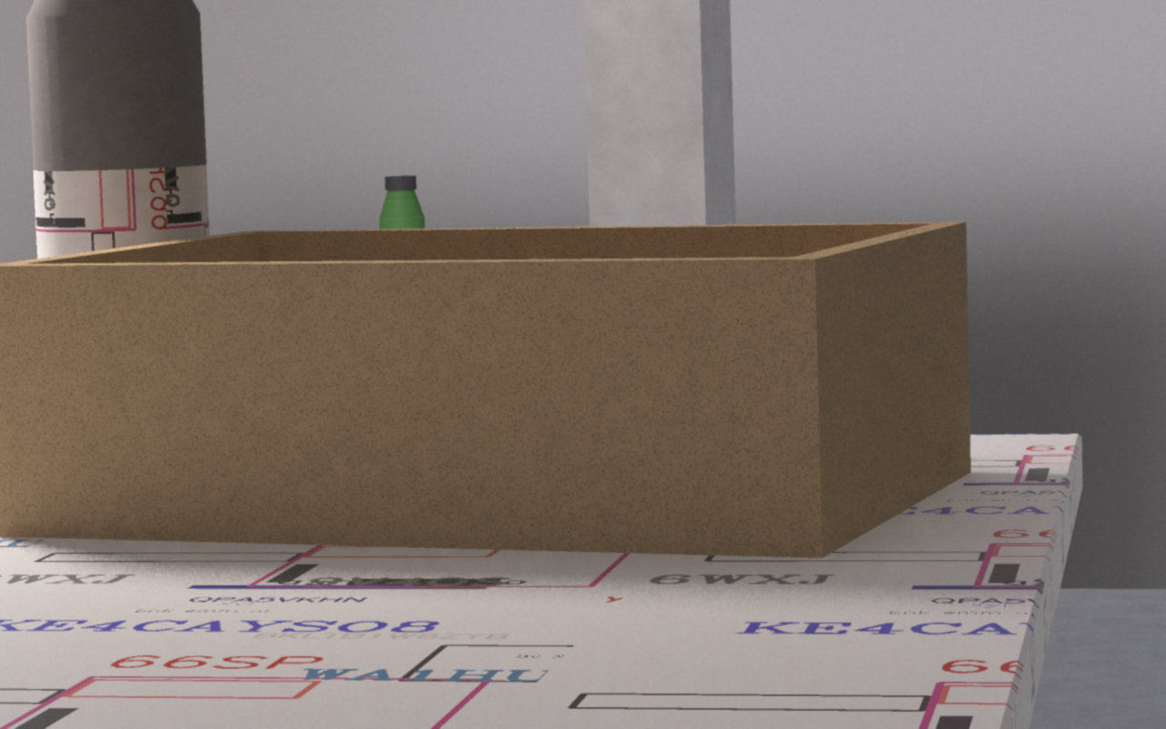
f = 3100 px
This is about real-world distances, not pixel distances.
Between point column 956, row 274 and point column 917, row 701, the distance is 1.7 ft.
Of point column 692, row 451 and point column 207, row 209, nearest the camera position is point column 692, row 451.
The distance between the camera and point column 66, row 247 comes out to 5.1 ft.
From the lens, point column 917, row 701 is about 3.1 ft away.
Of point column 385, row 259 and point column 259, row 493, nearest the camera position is point column 259, row 493.
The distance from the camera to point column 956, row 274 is 4.8 ft.
